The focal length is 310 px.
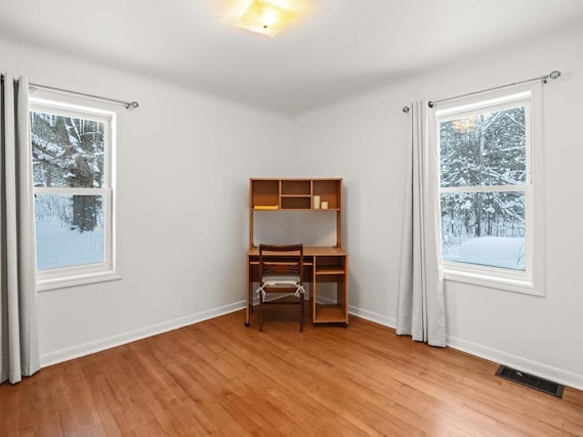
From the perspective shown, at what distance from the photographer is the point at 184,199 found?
10.8 ft

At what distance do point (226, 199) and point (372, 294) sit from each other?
6.52ft

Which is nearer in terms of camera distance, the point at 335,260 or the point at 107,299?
the point at 107,299

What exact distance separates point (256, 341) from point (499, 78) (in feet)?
10.1

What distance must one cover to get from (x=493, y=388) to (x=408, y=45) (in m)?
2.62

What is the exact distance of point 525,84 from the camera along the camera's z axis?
2.49m

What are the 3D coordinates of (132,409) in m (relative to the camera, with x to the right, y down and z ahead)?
(-1.02, 1.22, 1.96)

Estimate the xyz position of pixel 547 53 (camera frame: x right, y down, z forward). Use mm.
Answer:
(1882, -1216, 2401)

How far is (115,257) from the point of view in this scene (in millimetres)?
2840

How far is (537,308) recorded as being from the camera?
2.48 metres

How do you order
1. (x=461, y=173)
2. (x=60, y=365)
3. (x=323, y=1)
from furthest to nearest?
(x=461, y=173) → (x=60, y=365) → (x=323, y=1)

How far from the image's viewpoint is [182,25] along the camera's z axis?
2.14 metres

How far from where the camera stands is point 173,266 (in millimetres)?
3224

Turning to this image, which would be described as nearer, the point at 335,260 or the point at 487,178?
the point at 487,178

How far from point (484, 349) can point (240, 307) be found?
2513 millimetres

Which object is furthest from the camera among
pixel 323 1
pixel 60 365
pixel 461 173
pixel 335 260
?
pixel 335 260

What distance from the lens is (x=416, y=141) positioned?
9.93 ft

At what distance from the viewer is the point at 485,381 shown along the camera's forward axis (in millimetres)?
2370

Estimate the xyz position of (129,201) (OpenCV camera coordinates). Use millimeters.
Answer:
(-1534, -165, 2900)

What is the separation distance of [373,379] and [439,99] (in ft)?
8.12

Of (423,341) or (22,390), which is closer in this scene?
(22,390)

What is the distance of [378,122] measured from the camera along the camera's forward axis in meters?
3.43

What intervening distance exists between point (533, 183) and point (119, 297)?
11.9 ft
